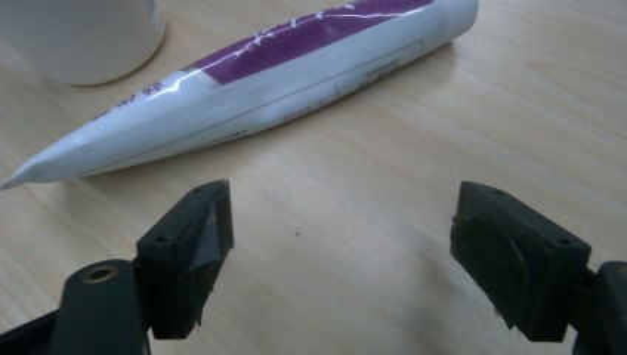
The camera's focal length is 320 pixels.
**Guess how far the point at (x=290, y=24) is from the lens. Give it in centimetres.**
The camera is 13.6cm from the point at (x=290, y=24).

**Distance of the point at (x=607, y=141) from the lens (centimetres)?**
Looks like 13.8cm.

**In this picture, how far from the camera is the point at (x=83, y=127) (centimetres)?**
The depth is 12.0cm.

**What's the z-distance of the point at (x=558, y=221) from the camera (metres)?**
Close to 0.124m.

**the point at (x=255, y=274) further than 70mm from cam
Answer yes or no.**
yes

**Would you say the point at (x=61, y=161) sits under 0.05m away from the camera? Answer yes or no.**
no

